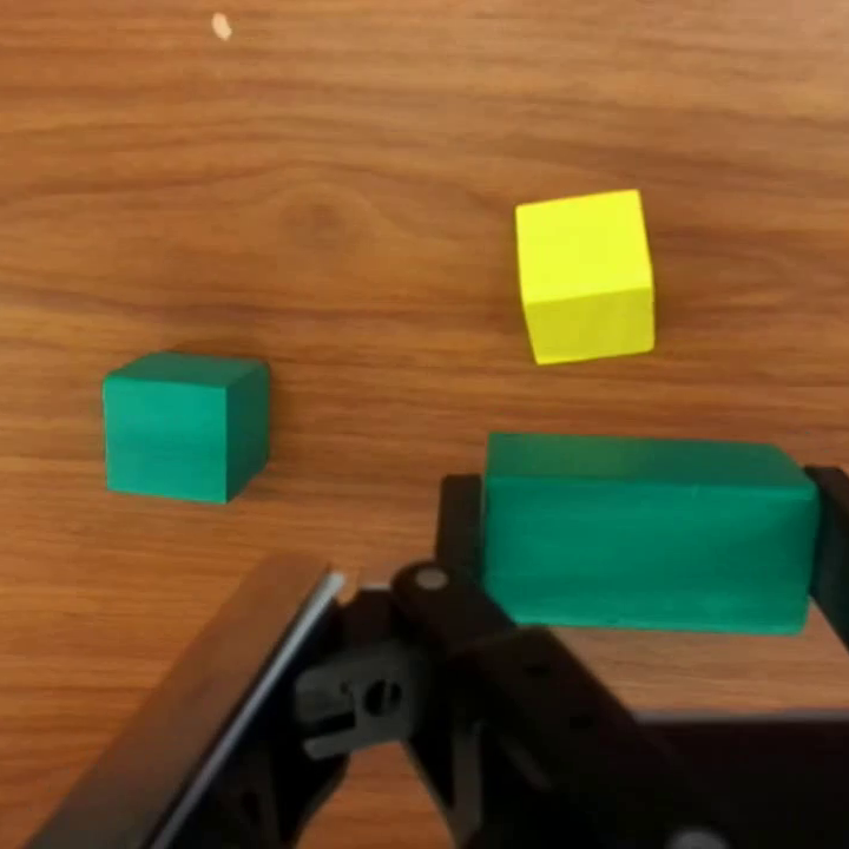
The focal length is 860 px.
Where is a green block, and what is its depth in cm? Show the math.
Position in the image: (647, 532)
Edge pixels: (646, 627), (654, 440)
Apparent size = √((654 − 646)² + (627 − 440)²) = 187 px
Real size ≈ 3.8 cm
Depth = focal length × real size / apparent size = 860 × 3.8 / 187 = 17.5 cm
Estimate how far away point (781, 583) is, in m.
0.163
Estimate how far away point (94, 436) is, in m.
0.236
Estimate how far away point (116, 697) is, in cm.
25.7
